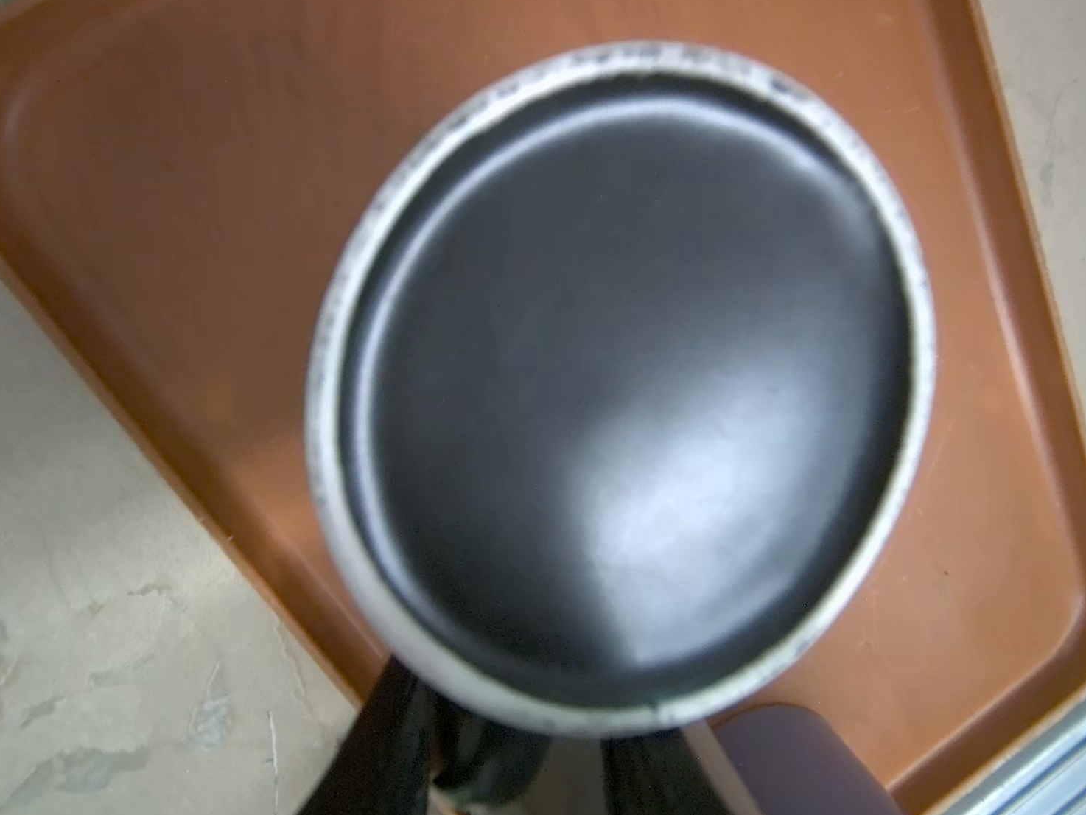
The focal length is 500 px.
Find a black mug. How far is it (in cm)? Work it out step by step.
Location: (618, 376)
Edge pixels: (322, 307), (914, 472)
Size in pixels = sqrt((914 - 322)^2 + (472 - 307)^2) = 615 px
Physical size: about 7.8 cm
Distance = focal length * physical size / size in pixels = 500 * 7.8 / 615 = 6.3 cm
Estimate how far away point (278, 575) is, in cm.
14.8
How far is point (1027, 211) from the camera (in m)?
0.170
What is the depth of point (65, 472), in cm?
13.9
